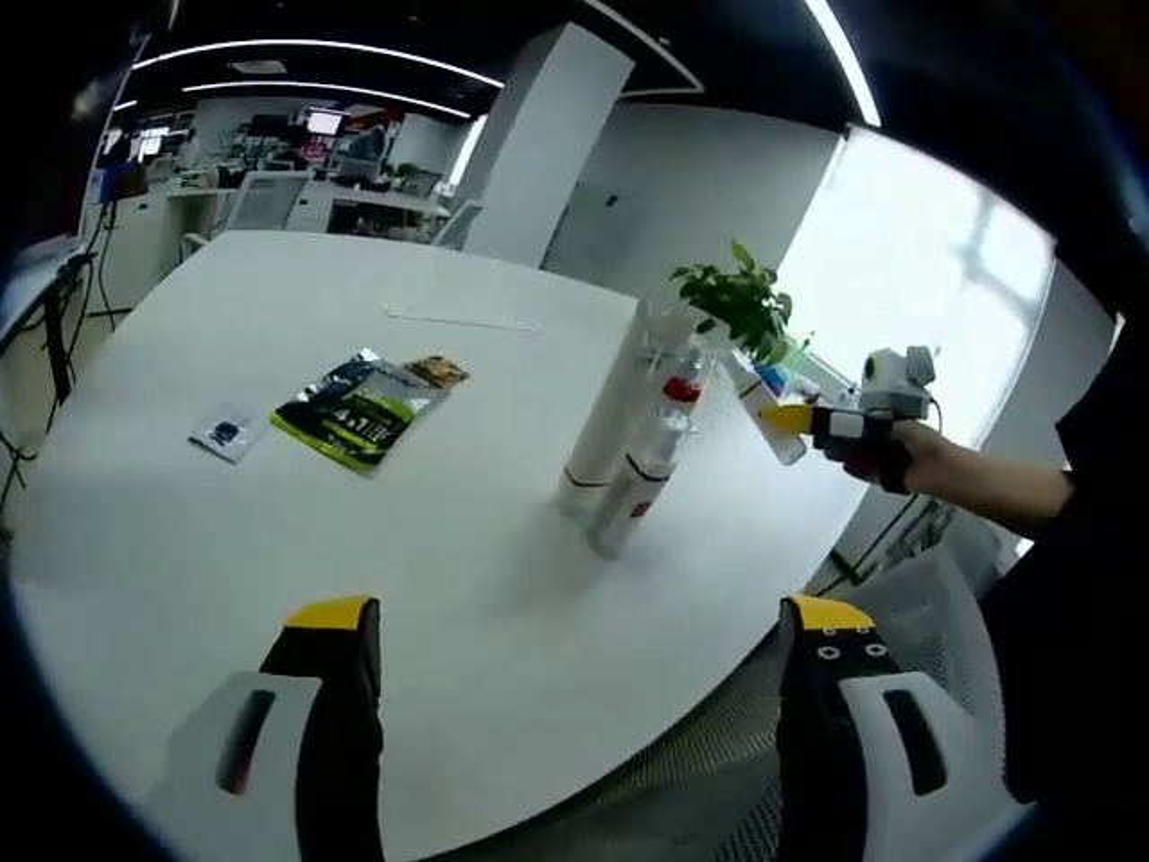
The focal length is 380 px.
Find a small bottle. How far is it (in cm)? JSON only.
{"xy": [643, 474], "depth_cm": 25.0}
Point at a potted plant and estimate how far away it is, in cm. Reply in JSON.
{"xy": [744, 300], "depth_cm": 93.2}
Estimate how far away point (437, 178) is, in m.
2.93
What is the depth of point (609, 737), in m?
0.16
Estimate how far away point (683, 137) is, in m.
2.56
